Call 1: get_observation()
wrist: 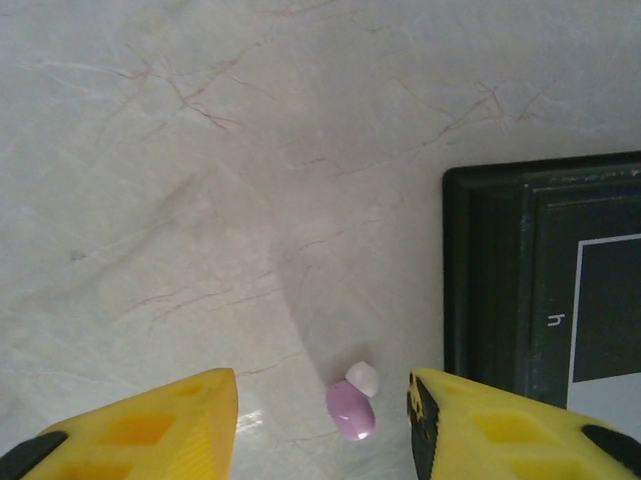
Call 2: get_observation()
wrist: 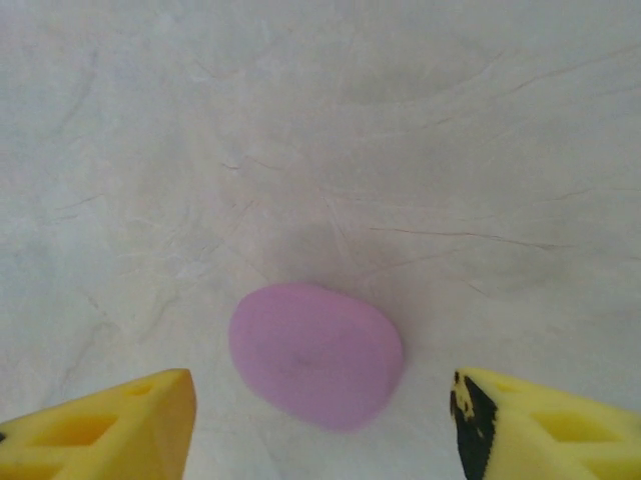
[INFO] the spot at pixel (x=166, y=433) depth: 3.1 inches.
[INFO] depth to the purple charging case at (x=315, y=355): 4.8 inches.
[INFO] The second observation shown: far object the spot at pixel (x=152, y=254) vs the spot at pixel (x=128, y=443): The spot at pixel (x=152, y=254).
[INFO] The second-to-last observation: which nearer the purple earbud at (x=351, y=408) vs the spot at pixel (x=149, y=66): The spot at pixel (x=149, y=66).
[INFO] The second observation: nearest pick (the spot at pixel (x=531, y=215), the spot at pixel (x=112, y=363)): The spot at pixel (x=531, y=215).
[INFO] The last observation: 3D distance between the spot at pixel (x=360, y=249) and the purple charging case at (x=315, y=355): 1.6 inches.
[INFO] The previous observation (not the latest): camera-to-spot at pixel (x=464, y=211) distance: 5.0 inches.
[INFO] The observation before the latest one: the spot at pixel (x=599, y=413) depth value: 4.4 inches.
